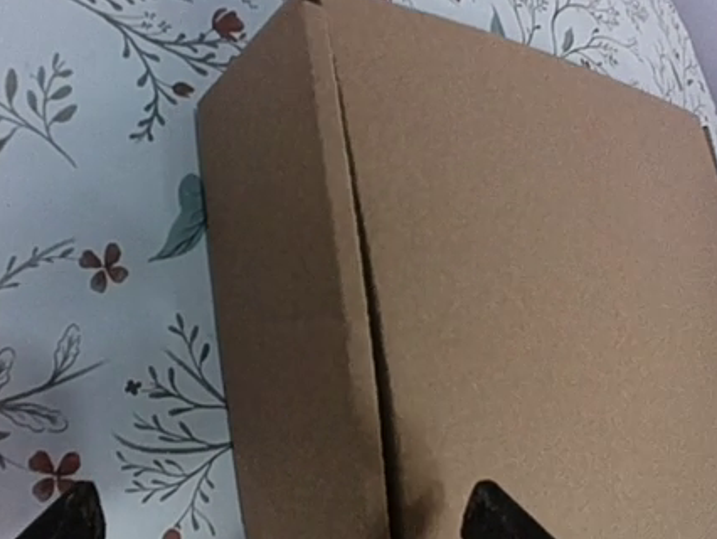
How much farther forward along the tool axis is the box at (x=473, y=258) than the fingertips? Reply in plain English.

Along where the gripper points, the separation between its tips and the box at (x=473, y=258) is 0.045 metres.

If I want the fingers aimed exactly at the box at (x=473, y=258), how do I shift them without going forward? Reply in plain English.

To face the box at (x=473, y=258) head-on, the hand should translate 0.042 metres to the right and 0.028 metres up.

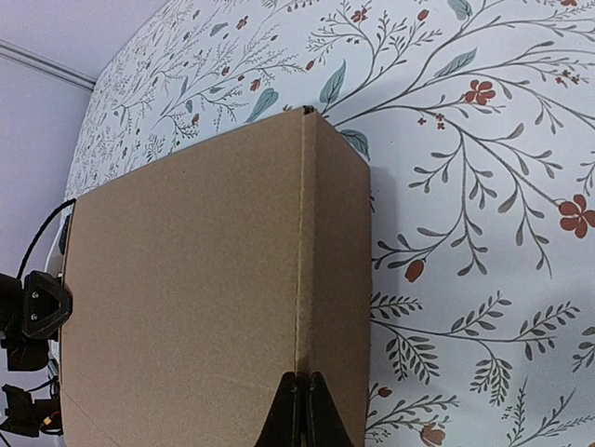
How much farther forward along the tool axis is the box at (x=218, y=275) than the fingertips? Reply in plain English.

Along where the gripper points, the separation between its tips and the box at (x=218, y=275) is 0.042 metres.

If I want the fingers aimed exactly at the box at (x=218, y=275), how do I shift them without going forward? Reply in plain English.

To face the box at (x=218, y=275) head-on, the hand should translate 0.034 metres to the left and 0.015 metres up.

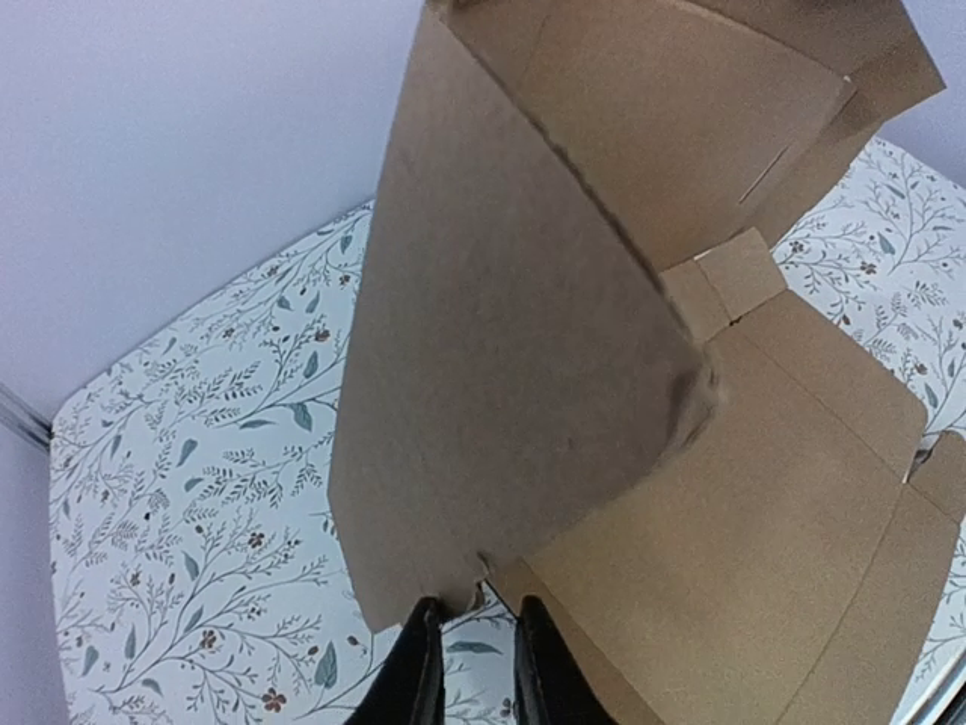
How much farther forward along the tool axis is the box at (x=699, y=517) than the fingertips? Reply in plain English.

Along where the gripper points, the separation between its tips and the box at (x=699, y=517) is 0.146 metres.

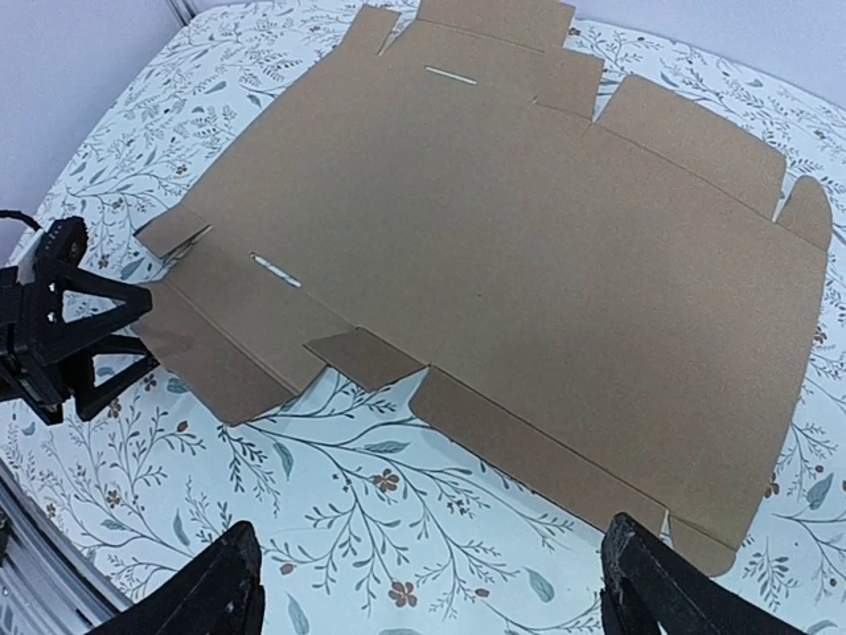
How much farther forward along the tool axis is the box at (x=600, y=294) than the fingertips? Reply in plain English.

Along where the gripper points, the separation between its tips and the box at (x=600, y=294) is 0.212 metres.

